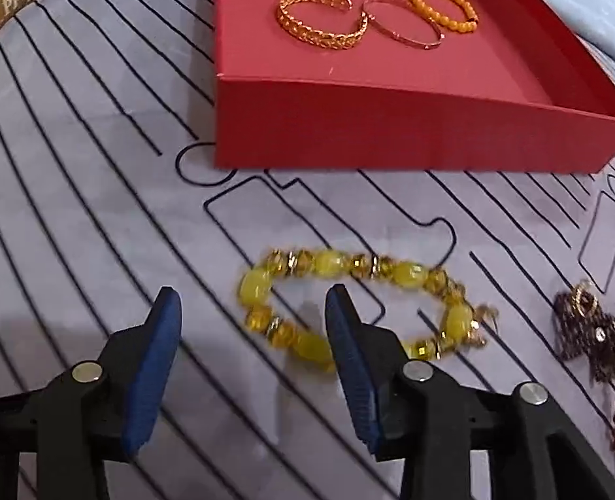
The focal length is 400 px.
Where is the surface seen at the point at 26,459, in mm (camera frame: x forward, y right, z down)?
(96, -87, 74)

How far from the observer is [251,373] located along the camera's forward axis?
0.422 ft

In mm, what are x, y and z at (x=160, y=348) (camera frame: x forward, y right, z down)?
(95, -36, 26)

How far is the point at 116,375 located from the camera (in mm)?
77

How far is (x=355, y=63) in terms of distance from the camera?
20.6 cm

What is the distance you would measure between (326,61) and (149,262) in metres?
0.143

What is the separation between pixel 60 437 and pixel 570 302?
19.4cm

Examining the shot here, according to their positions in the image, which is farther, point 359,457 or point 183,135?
point 183,135

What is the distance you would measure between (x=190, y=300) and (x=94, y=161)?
7.2 cm

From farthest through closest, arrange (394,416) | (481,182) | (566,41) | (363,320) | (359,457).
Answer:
(566,41)
(481,182)
(363,320)
(359,457)
(394,416)

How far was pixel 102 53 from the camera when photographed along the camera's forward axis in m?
0.173

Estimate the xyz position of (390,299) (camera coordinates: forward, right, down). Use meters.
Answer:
(0.151, 0.032, 0.019)

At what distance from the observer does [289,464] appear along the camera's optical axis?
0.118 metres

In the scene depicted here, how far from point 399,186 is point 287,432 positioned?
11.1 cm

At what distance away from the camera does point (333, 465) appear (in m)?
0.121

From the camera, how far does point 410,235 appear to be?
163 mm

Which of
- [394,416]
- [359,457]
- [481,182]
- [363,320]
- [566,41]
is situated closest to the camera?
[394,416]

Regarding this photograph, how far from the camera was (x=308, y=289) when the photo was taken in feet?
0.476

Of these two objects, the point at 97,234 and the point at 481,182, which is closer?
the point at 97,234

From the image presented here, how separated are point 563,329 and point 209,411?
0.505ft

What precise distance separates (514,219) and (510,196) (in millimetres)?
14

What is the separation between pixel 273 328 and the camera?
0.135 meters
